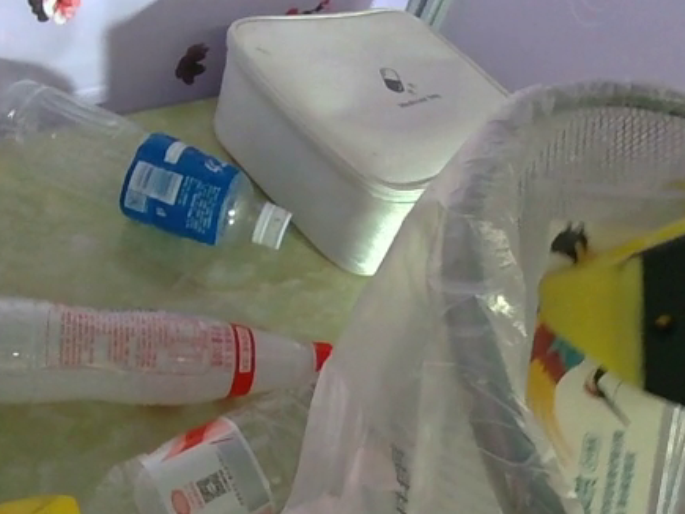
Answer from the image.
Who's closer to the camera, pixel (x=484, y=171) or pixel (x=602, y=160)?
Pixel (x=484, y=171), I think.
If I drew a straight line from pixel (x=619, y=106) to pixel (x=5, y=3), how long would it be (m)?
About 0.424 m, straight-line.
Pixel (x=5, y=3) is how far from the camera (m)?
About 0.451 m.
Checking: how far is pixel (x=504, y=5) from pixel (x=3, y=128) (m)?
Approximately 0.537 m.
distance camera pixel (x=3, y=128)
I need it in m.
0.440 m, roughly.
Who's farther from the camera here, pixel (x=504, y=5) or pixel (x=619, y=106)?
Pixel (x=504, y=5).
